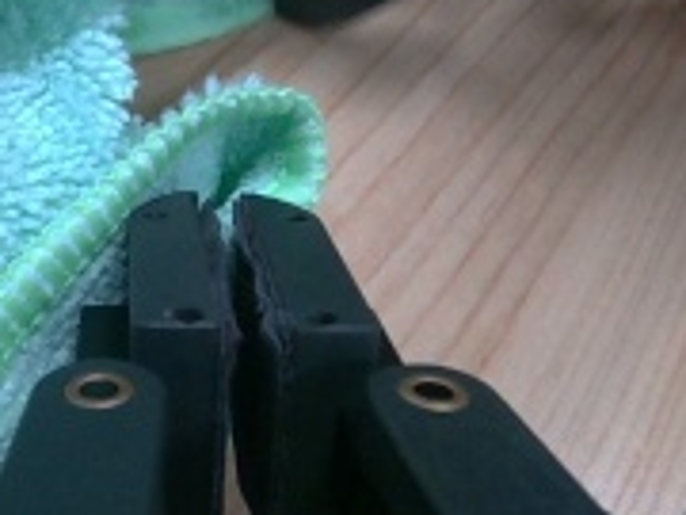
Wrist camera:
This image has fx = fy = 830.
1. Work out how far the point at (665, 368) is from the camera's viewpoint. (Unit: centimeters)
The depth is 14.9 centimeters.
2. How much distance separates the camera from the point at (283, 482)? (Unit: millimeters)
Approximately 75 millimeters.
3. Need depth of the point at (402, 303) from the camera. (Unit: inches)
5.2 inches from the camera.
